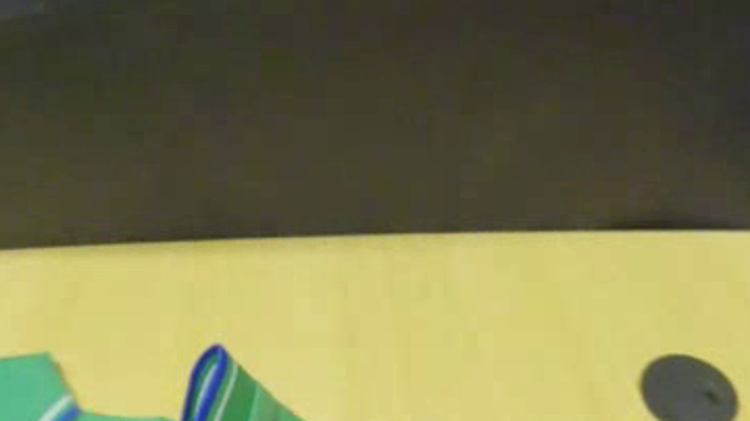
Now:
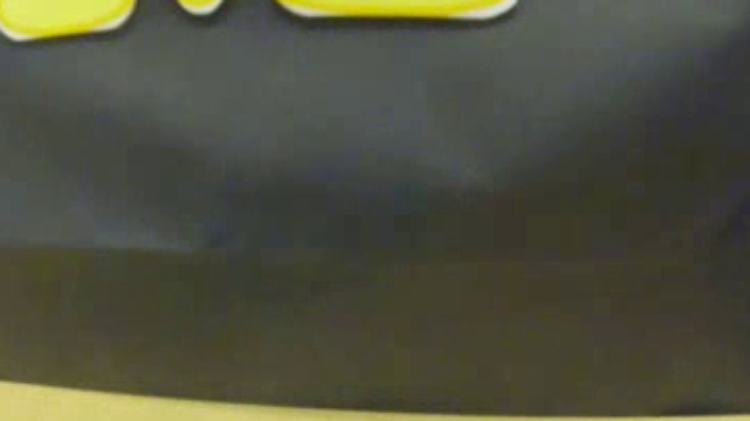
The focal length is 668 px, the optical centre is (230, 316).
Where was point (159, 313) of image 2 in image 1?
out of view
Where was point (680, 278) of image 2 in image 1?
[606, 11]
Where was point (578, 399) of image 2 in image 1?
[485, 204]
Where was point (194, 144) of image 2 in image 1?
out of view
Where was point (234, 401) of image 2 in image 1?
[20, 249]
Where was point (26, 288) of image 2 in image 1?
out of view
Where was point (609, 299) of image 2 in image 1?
[501, 44]
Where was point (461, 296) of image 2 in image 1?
[268, 54]
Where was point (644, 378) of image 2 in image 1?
[579, 171]
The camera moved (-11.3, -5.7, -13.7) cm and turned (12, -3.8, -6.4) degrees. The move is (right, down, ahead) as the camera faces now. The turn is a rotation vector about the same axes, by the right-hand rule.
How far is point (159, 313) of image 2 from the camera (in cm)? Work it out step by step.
In image 1: out of view, so can't triangulate
Depth ≈ 52.0 cm
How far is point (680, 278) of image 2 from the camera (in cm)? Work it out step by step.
In image 1: (606, 11)
Lens distortion: too large to triangulate
Depth ≈ 39.8 cm
